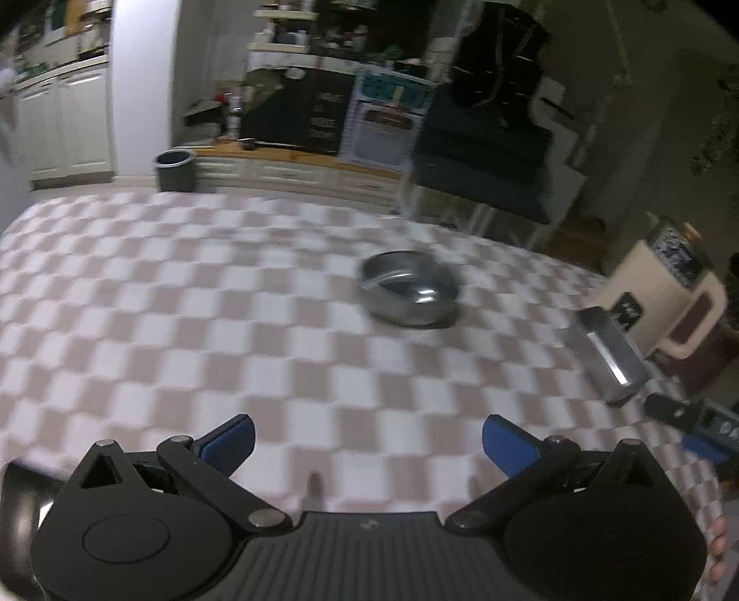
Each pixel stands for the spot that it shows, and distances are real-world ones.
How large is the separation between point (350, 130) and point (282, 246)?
5.204ft

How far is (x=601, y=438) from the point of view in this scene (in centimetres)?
32.3

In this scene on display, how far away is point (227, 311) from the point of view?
31.3 cm

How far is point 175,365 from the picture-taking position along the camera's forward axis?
26.3 centimetres

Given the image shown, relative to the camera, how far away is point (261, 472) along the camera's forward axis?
229mm

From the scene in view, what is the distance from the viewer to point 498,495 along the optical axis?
70mm

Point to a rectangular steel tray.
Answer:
[610, 354]

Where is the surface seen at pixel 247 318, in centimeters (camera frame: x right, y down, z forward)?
(-11.5, -1.9, 31.4)

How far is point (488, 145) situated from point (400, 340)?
5.780 ft

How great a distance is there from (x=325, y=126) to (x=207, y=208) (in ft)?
5.113

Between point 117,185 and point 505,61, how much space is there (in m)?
2.330

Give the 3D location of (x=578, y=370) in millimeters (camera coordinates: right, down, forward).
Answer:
(270, 41, 386)

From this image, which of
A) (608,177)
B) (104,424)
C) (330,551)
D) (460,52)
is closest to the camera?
(330,551)

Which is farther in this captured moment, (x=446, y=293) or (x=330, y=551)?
(x=446, y=293)

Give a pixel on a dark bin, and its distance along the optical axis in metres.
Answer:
(174, 170), 1.441 metres

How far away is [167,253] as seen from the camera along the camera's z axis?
342 mm

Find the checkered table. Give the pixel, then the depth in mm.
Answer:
[185,324], 291 mm

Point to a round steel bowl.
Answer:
[409, 294]

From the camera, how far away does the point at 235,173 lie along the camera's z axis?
5.637 ft

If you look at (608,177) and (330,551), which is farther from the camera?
(608,177)

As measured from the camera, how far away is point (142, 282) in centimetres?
30.7
